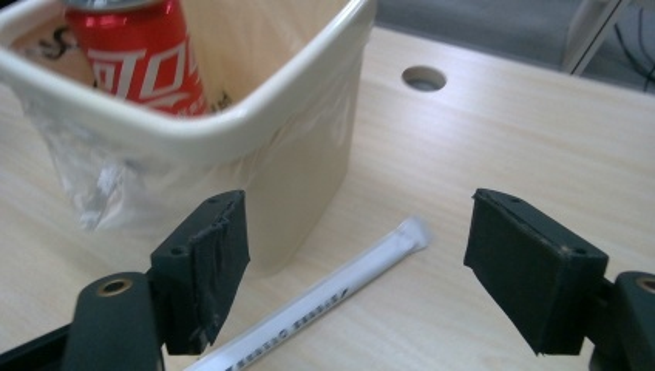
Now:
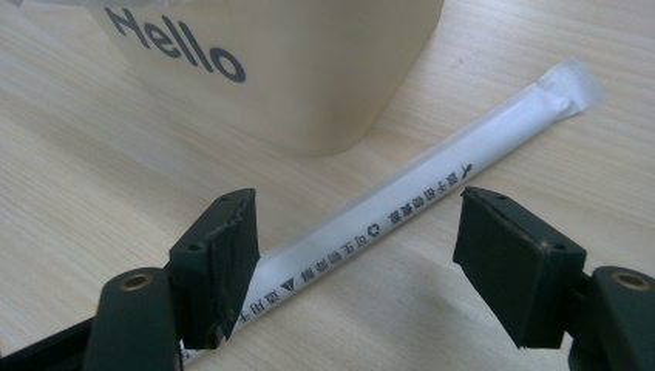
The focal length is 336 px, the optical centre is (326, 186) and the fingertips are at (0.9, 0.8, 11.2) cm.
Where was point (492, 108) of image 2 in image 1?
[369, 246]
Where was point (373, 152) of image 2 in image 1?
[292, 276]
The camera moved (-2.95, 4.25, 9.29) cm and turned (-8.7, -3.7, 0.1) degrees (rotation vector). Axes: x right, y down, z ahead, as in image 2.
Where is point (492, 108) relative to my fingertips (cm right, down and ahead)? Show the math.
Match in image 1: (369, 246)
Lens distortion: small
With the camera's turn undone = (369, 246) rotated by (8.7, 3.7, -0.1) degrees = (391, 195)
Shift in x = 391 − 492 = -101 px
Pixels from centre = 391 − 326 = 65 px
Depth = (focal length × move right − pixels from centre × move ahead) ÷ shift = (336 × (-2.95) − 65 × 9.29) ÷ (-101) = (-991.2 − 603.85) ÷ (-101) = -1595.05 ÷ (-101) = 15.8 cm
Right of the camera = (x − centre x) × depth ÷ focal length = (492 − 326) × 15.8 ÷ 336 = 7.8 cm
Down from the camera = (y − centre y) × depth ÷ focal length = (108 − 186) × 15.8 ÷ 336 = -3.7 cm
Offset = (right, down, depth) − fingertips = (7.8, -3.7, 15.8) − (0.9, 0.8, 11.2) = (6.9, -4.5, 4.6) cm
If I closed now, would that point be between the fingertips? no
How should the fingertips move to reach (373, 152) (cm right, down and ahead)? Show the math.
Match in image 1: (292, 276)
Lens distortion: small
With the camera's turn undone = (292, 276) rotated by (8.7, 3.7, -0.1) degrees = (315, 223)
Shift in y = 223 − 152 = 71 px
Pixels from centre = 223 − 186 = 37 px
Depth = (focal length × move down − pixels from centre × move ahead) ÷ shift = (336 × 4.25 − 37 × 9.29) ÷ 71 = (1428 − 343.73) ÷ 71 = 1084.27 ÷ 71 = 15.3 cm
Right of the camera = (x − centre x) × depth ÷ focal length = (373 − 326) × 15.3 ÷ 336 = 2.1 cm
Down from the camera = (y − centre y) × depth ÷ focal length = (152 − 186) × 15.3 ÷ 336 = -1.5 cm
Offset = (right, down, depth) − fingertips = (2.1, -1.5, 15.3) − (0.9, 0.8, 11.2) = (1.2, -2.3, 4.1) cm
If I closed now, would that point be between the fingertips? no
